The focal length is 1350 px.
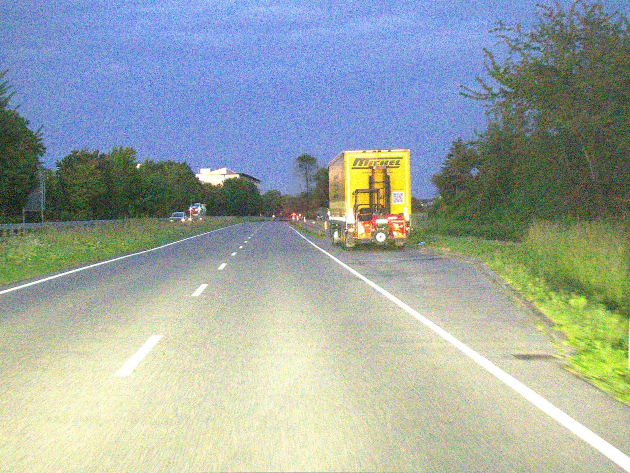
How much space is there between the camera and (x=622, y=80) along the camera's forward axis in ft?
174

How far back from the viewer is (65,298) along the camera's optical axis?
2370 centimetres

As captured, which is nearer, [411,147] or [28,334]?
[28,334]

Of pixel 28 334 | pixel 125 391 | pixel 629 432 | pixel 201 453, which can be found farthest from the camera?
pixel 28 334

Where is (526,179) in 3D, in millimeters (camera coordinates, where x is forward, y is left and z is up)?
(78444, -12242, 3288)

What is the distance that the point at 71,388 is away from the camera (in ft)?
38.4

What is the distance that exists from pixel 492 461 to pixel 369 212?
146 ft

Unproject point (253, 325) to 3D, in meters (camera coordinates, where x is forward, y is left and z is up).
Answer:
(18.43, 0.83, -1.21)

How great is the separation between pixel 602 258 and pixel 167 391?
17.6 metres

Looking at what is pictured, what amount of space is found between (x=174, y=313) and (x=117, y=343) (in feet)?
14.1

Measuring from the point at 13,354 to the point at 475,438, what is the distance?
6628mm

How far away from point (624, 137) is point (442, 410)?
4479 centimetres

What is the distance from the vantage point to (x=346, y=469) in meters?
8.09

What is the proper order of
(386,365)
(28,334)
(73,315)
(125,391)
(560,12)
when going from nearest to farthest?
(125,391)
(386,365)
(28,334)
(73,315)
(560,12)

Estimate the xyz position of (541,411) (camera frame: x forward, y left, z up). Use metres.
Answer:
(10.43, -1.75, -1.34)

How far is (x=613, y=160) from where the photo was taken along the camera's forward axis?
5455 centimetres

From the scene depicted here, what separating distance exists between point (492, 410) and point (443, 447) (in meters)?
1.72

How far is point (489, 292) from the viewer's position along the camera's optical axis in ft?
83.9

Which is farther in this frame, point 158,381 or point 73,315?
point 73,315

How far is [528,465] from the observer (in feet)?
27.2

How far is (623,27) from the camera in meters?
56.2

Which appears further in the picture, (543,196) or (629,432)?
(543,196)

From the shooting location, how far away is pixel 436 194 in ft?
173
